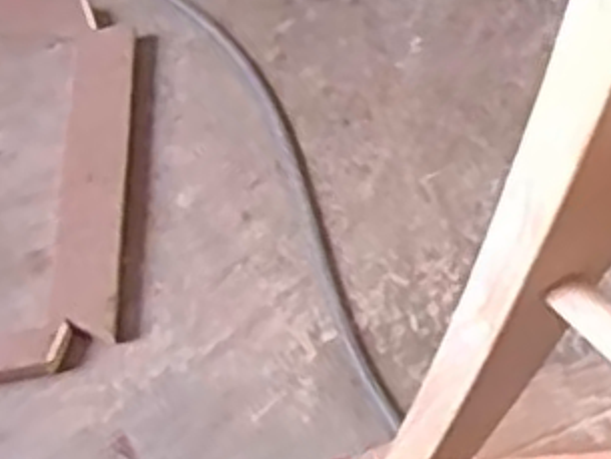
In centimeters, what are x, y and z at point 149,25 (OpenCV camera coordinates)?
(-13.7, -17.9, 104.3)

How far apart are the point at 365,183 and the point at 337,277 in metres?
0.091

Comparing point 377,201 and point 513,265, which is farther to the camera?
point 377,201

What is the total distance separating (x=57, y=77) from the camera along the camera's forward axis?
3.312 ft

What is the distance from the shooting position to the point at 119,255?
0.931m

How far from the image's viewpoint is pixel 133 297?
92.0cm

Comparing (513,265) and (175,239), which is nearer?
(513,265)

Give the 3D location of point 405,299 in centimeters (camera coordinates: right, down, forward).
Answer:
(7.8, 5.5, 92.9)

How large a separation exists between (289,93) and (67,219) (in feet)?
0.736

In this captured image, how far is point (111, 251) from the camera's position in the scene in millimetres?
932

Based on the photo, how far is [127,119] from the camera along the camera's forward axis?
3.233 ft

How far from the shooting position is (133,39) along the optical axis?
102.6cm

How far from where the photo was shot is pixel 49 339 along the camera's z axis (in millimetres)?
870

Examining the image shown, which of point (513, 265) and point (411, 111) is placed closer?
point (513, 265)

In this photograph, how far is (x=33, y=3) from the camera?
3.428ft

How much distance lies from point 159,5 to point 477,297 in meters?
0.598

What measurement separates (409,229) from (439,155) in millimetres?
74

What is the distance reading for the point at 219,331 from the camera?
91.4 cm

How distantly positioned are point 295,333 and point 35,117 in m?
0.292

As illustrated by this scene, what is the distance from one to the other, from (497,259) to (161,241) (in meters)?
0.478

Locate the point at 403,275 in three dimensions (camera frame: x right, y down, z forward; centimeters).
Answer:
(7.7, 3.6, 93.8)
